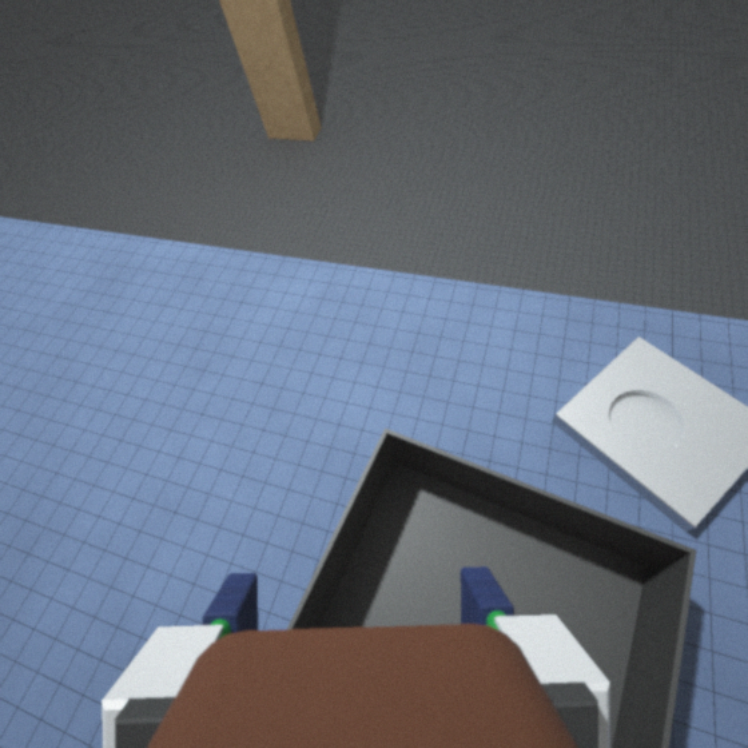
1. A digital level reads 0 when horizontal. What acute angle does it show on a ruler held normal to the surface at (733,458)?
90 degrees
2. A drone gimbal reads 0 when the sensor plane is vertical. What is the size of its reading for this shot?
59 degrees
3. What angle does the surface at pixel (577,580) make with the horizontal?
0 degrees
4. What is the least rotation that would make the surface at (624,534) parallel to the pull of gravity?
0 degrees
